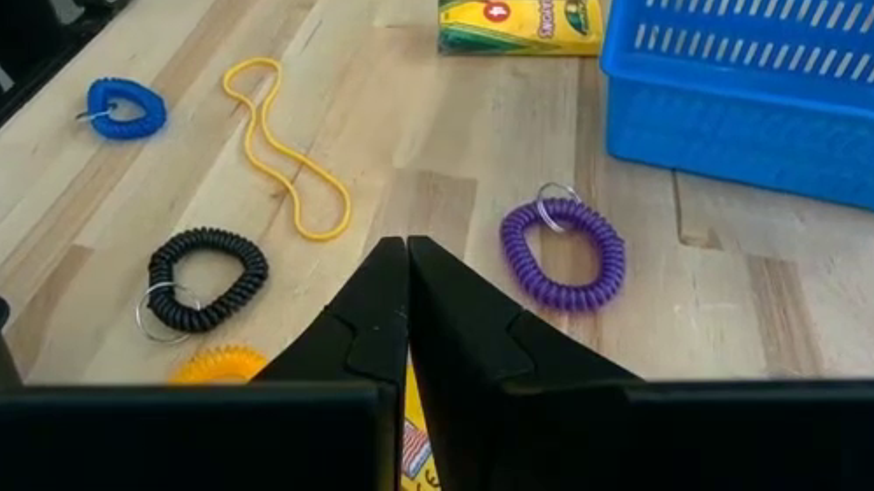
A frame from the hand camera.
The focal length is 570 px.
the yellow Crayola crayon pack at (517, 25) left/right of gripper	right
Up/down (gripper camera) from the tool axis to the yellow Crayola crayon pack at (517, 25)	up
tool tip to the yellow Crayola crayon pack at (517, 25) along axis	24 centimetres
